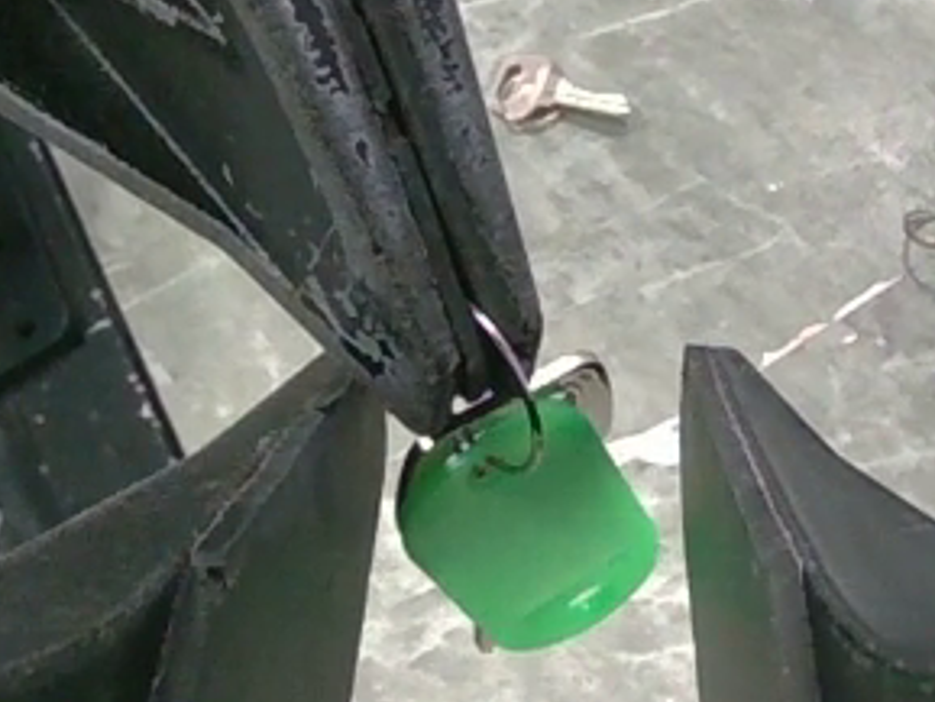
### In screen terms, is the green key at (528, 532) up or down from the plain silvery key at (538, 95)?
down

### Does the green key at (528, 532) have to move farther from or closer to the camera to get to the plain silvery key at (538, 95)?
farther

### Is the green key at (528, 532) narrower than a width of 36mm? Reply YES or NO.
YES

